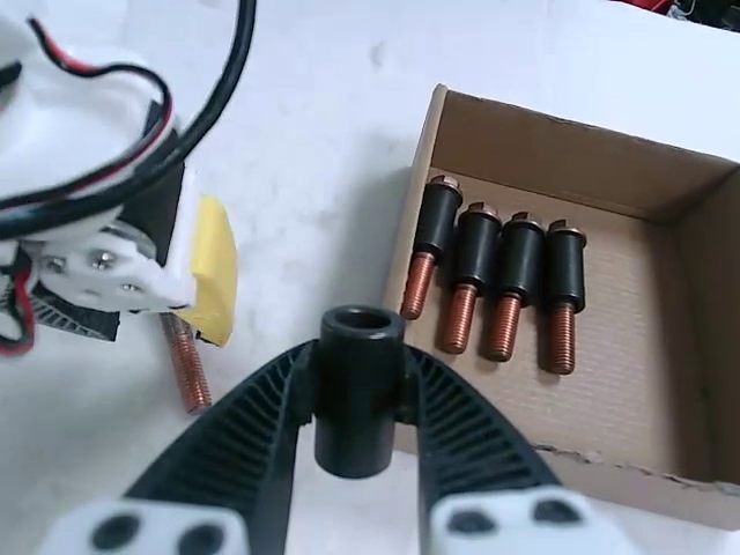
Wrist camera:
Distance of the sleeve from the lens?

Depth: 12.0 cm.

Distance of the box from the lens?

Depth: 24.9 cm.

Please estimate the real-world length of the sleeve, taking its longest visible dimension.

4.2 cm.

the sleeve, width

2.1 cm wide.

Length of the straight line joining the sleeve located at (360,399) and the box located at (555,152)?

17.9 cm

